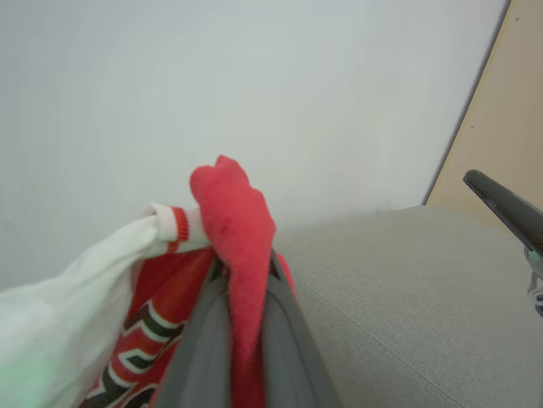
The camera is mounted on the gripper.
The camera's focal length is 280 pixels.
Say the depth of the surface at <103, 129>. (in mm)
436 millimeters
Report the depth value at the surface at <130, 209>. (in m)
0.527 meters
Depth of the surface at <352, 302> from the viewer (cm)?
51.7 centimeters
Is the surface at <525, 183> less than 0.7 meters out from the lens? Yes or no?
no
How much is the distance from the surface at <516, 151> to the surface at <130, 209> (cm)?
145.9 centimeters
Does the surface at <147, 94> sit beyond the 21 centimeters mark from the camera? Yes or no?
yes
